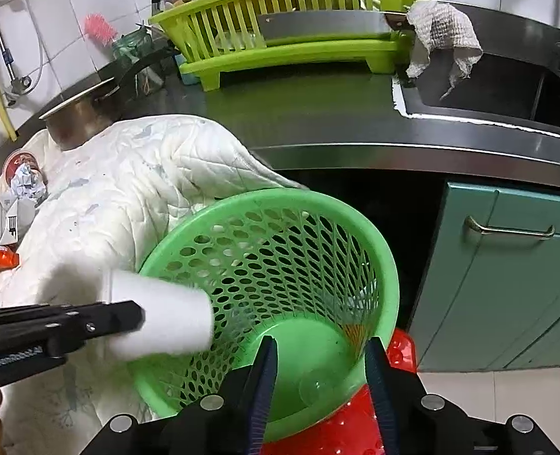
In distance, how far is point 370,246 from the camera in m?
0.278

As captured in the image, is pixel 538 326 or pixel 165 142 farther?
pixel 538 326

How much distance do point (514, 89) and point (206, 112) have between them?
703 millimetres

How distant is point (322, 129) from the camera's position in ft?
1.066

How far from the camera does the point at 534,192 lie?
0.865ft

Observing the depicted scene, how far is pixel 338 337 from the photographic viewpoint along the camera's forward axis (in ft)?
1.522

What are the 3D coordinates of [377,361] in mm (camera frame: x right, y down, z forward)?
(33, 46, 96)

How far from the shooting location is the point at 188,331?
0.676 ft

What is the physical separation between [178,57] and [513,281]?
717 mm

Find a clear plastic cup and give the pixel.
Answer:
(317,386)

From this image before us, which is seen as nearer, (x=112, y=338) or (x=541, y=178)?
(x=112, y=338)

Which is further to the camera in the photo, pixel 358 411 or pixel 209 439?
pixel 358 411

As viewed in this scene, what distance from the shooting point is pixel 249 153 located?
330 millimetres

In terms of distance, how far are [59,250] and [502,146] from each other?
482 millimetres

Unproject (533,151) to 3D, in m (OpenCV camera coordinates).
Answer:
(0.267, -0.095, 0.244)

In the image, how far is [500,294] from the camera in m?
0.399

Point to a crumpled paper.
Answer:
[29,183]

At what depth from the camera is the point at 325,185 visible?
0.363 m

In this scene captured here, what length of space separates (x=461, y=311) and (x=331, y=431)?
0.303 meters
